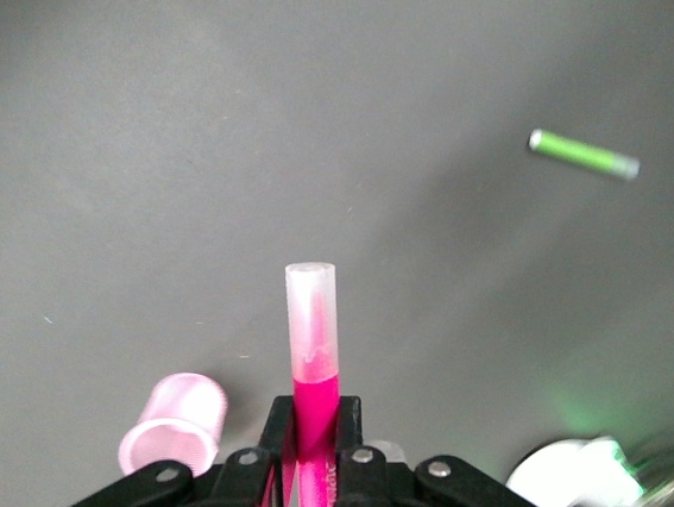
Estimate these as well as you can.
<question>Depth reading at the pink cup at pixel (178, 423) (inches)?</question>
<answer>17.5 in</answer>
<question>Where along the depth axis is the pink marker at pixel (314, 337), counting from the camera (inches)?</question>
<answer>5.6 in</answer>
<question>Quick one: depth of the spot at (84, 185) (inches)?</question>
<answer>18.5 in</answer>
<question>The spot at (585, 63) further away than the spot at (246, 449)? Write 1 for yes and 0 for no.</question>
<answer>1</answer>
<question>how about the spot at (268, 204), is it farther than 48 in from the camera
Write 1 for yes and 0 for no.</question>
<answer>0</answer>
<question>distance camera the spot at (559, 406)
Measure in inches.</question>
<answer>23.5 in</answer>
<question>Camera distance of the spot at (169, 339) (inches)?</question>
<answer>20.6 in</answer>
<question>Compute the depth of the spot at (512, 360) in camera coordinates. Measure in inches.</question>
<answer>22.5 in</answer>
